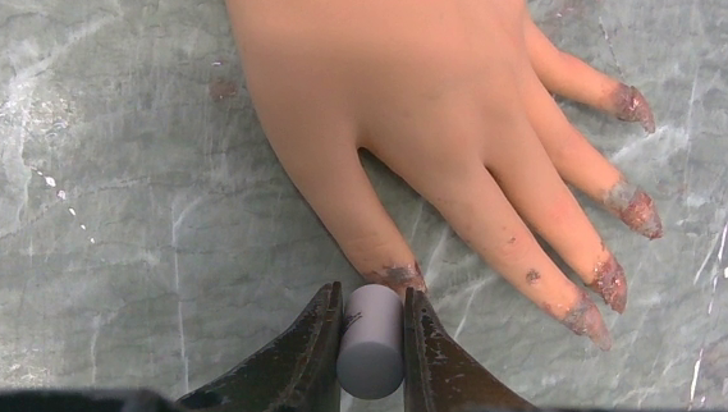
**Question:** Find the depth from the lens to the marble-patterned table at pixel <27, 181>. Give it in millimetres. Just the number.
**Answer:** 143

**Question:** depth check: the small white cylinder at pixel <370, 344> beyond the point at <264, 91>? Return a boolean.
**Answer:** False

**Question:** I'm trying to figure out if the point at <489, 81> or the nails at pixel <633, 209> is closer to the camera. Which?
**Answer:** point at <489, 81>

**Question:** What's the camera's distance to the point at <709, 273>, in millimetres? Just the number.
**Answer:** 231

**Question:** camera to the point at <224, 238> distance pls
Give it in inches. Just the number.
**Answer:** 6.3

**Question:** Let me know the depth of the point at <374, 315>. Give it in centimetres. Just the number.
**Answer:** 12.9

